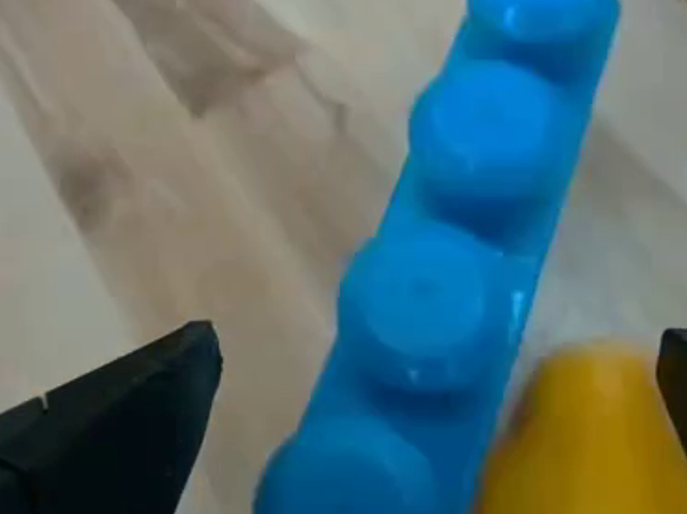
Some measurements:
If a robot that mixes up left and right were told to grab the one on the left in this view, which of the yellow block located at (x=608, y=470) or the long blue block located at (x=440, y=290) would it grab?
The yellow block
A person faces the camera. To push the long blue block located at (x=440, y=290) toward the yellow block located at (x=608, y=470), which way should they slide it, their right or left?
Left
